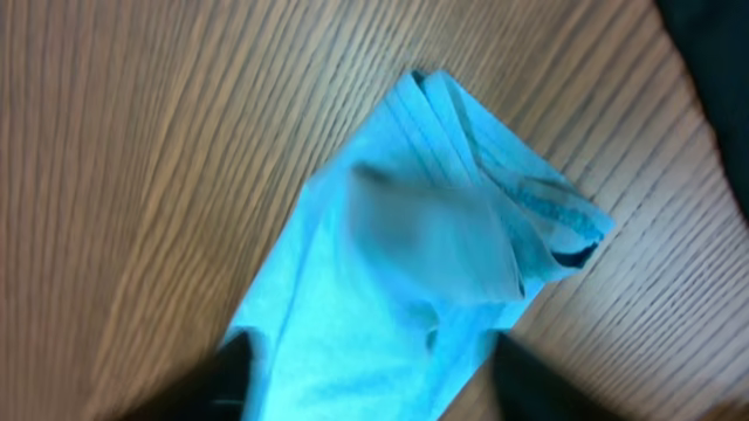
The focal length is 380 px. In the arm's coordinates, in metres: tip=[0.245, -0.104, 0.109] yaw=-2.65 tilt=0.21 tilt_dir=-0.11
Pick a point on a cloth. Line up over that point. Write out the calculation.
Cloth: at (440, 222)
Spot straight below the gripper: (406, 217)
Offset right in the picture ≈ 0.017 m
Offset up in the picture ≈ -0.001 m
Picture right, in the arm's axes = (cos(yaw), sin(yaw)) = (cos(-2.65), sin(-2.65)) = (-0.882, -0.472)
Picture up, in the arm's axes = (-sin(yaw), cos(yaw)) = (0.472, -0.882)
Move = offset right × picture right + offset up × picture up = 0.017 × (-0.882, -0.472) + (-0.001) × (0.472, -0.882) = (-0.015, -0.007) m
Target = tip + move = (0.245, -0.104) + (-0.015, -0.007) = (0.230, -0.111) m
Length of the move = √((-0.015)² + (-0.007)²) = 0.017 m
Lined up to begin with (within 0.02 m)? 0.017 < 0.02, so yes
